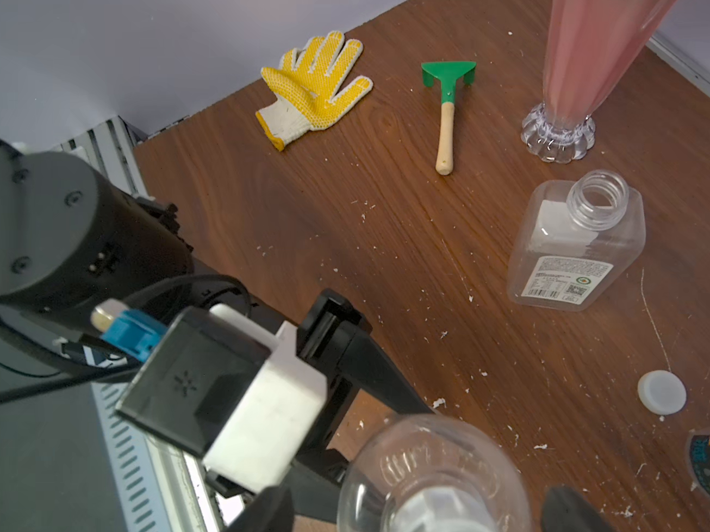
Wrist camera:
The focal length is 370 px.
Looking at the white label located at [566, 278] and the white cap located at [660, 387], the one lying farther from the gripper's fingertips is the white cap.
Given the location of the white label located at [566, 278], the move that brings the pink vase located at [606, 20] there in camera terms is 2.2 cm to the left, 20.6 cm down and 2.7 cm forward.
